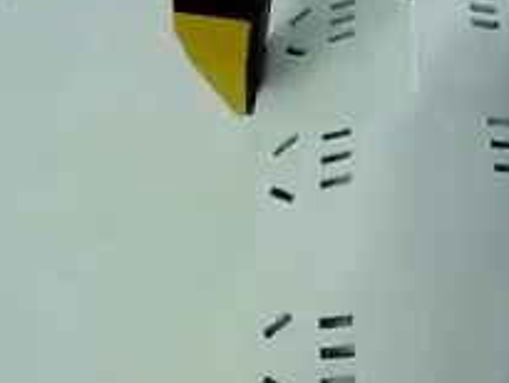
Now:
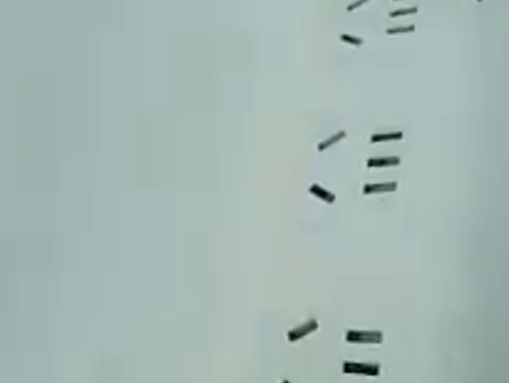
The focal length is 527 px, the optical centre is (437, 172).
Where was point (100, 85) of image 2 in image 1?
hidden
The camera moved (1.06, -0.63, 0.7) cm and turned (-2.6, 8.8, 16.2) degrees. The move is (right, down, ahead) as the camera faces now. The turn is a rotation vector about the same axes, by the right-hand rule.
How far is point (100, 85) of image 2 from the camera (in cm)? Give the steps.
Same point in image 1: hidden, so can't triangulate
Estimated depth ≈ 16.7 cm
